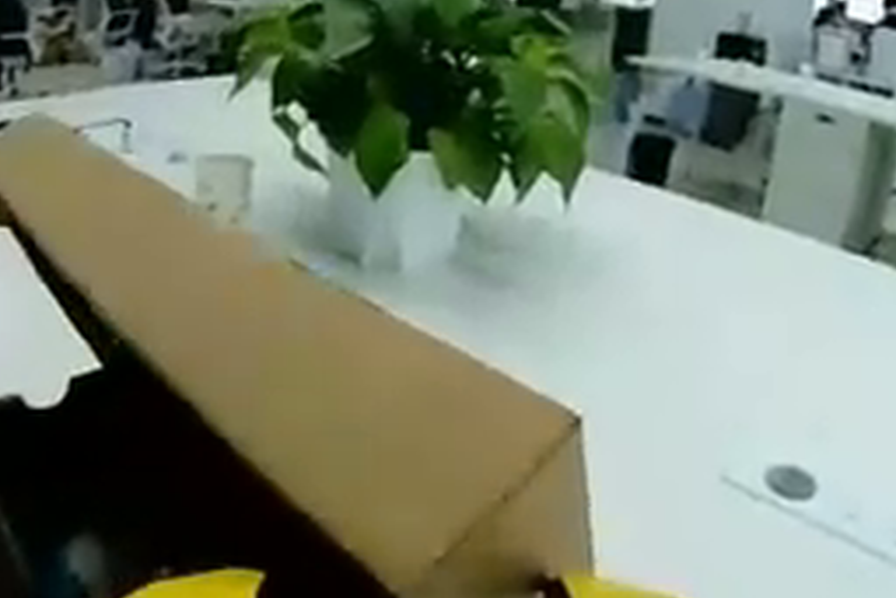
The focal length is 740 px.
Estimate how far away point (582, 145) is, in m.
0.687
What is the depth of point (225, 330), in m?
0.153
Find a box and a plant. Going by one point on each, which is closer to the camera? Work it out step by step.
Box: at (274, 424), depth ≈ 12.7 cm
Plant: at (460, 75), depth ≈ 64.7 cm
Depths: 12.7 < 64.7
Closer to the camera: box
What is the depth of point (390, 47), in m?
0.631
